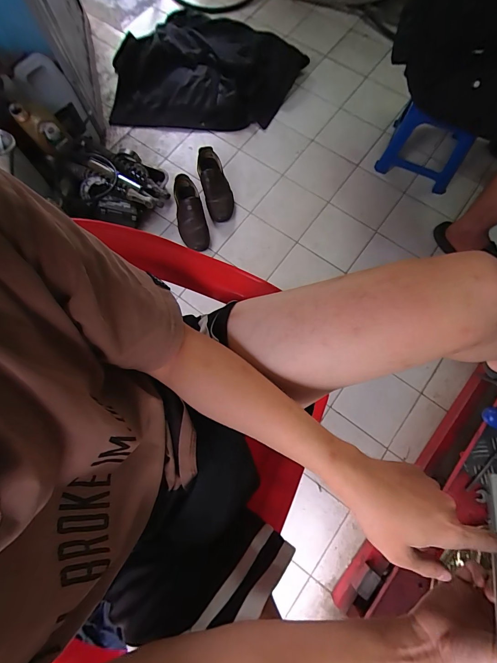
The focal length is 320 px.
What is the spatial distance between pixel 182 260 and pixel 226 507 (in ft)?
1.069

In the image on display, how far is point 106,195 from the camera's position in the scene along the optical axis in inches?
40.45

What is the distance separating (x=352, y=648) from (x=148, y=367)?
33.7 centimetres

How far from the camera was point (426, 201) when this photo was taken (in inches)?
45.61

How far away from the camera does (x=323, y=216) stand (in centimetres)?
112.7

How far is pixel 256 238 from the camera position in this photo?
3.694 ft

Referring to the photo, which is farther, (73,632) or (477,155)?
(477,155)

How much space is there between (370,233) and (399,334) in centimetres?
93.1

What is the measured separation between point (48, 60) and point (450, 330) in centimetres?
132.5

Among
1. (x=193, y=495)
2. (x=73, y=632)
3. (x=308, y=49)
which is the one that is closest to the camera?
(x=73, y=632)

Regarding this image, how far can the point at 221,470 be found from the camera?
38.3 cm

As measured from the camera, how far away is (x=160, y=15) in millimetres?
1455

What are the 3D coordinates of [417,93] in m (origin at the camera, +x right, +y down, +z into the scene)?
(0.519, -0.731, 0.983)

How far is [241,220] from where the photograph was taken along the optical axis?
1.137m

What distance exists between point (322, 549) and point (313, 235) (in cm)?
96.7

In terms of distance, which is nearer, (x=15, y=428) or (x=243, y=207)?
(x=15, y=428)

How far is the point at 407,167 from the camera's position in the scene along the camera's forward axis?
117.8cm

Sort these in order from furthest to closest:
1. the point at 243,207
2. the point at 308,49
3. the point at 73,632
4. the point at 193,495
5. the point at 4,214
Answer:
1. the point at 308,49
2. the point at 243,207
3. the point at 193,495
4. the point at 73,632
5. the point at 4,214

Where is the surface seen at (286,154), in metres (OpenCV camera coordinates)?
(0.141, -0.658, 1.199)

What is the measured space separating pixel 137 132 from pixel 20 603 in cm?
141.7

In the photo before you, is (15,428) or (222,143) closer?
(15,428)

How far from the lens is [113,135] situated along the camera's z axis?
123.6 centimetres

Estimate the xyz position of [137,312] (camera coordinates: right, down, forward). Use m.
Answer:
(-0.107, -0.019, 0.311)
